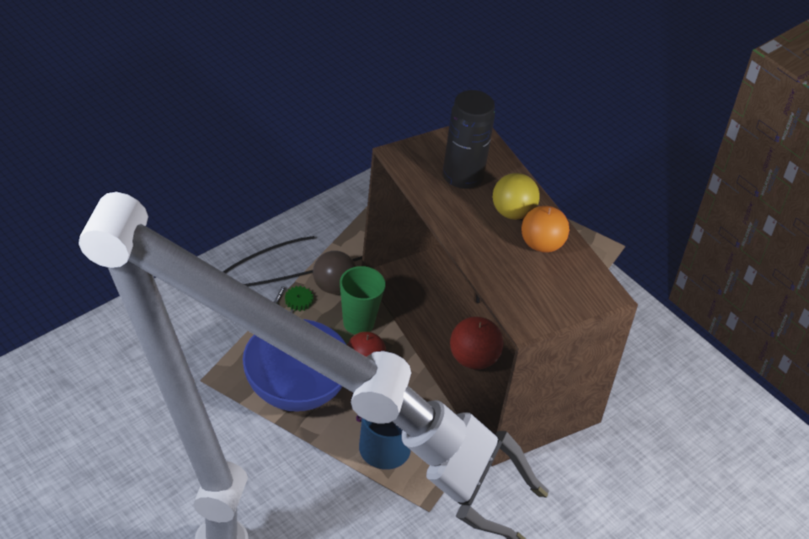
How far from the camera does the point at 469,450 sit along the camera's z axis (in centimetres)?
163.9

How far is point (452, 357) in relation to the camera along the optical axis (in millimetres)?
2193

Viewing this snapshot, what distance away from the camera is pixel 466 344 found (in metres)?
2.131

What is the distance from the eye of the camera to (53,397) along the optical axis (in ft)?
6.842

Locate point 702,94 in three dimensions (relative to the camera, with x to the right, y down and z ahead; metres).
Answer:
(0.873, -0.512, 4.124)

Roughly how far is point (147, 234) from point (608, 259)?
1.071 metres

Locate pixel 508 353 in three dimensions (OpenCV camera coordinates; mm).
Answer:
(163, 132, 2209)

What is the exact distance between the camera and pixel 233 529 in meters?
1.873

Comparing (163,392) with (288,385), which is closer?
(163,392)

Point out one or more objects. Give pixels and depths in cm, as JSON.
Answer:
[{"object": "ball", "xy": [516, 195], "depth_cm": 198.5}]

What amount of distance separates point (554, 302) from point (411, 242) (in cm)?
43.6

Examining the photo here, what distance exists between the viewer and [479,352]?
6.985 ft

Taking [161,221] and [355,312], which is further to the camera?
[161,221]

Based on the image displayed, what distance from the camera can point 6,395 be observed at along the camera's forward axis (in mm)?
2080

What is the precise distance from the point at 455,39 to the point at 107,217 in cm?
283.0

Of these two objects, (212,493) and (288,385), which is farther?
(288,385)

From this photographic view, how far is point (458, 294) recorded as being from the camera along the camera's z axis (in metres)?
2.284

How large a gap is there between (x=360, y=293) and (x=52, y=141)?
5.913 ft
